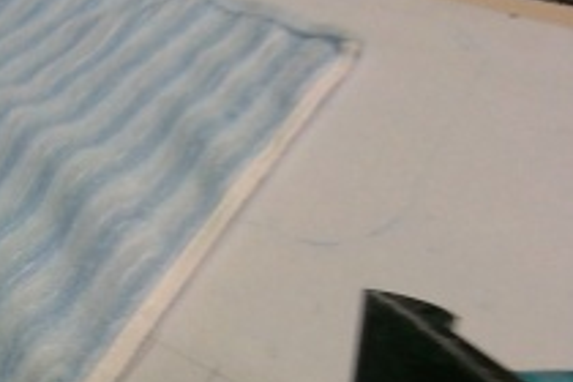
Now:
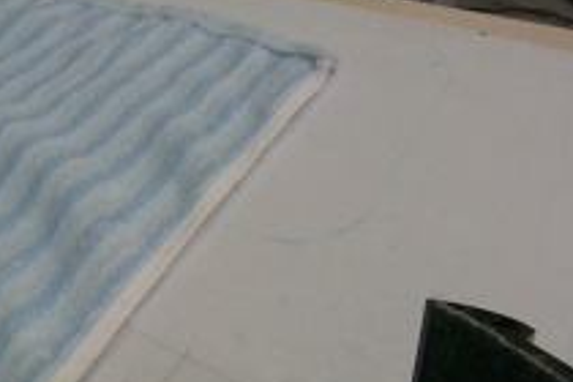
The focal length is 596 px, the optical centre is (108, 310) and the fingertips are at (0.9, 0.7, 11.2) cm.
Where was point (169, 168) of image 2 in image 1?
[189, 160]
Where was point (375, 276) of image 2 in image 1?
[415, 283]
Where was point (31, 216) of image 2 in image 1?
[41, 213]
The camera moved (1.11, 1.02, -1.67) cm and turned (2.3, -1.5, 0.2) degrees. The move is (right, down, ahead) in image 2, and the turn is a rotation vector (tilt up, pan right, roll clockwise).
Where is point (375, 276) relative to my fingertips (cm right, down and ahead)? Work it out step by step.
Same point in image 1: (415, 283)
Lens distortion: small
Without the rotation = (415, 283) rotated by (-2.3, 1.5, -0.2) degrees = (435, 306)
Parallax in x = 435 - 375 = 60 px
Pixels from centre = 435 - 108 = 327 px
Depth = (focal length * move right - pixels from centre * move ahead) / parallax = (596 * 1.11 - 327 * (-1.67)) / 60 = (661.56 - (-546.09)) / 60 = 1207.65 / 60 = 20.1 cm
Right of the camera = (x - centre x) * depth / focal length = (375 - 108) * 20.1 / 596 = 9.0 cm
Down from the camera = (y - centre y) * depth / focal length = (276 - 310) * 20.1 / 596 = -1.1 cm
Offset = (right, down, depth) - fingertips = (9.0, -1.1, 20.1) - (0.9, 0.7, 11.2) = (8.1, -1.8, 8.9) cm
Between the fingers? no
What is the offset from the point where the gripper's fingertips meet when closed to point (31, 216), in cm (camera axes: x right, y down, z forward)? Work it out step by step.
Same point in image 1: (41, 213)
Lens distortion: small
Without the rotation = (41, 213) rotated by (-2.3, 1.5, -0.2) degrees = (57, 238)
Parallax in x = 57 - 31 = 26 px
Pixels from centre = 57 - 108 = -51 px
Depth = (focal length * move right - pixels from centre * move ahead) / parallax = (596 * 1.11 - (-51) * (-1.67)) / 26 = (661.56 - 85.17) / 26 = 576.39 / 26 = 22.2 cm
Right of the camera = (x - centre x) * depth / focal length = (31 - 108) * 22.2 / 596 = -2.9 cm
Down from the camera = (y - centre y) * depth / focal length = (216 - 310) * 22.2 / 596 = -3.5 cm
Offset = (right, down, depth) - fingertips = (-2.9, -3.5, 22.2) - (0.9, 0.7, 11.2) = (-3.8, -4.2, 11.0) cm
Between the fingers? no
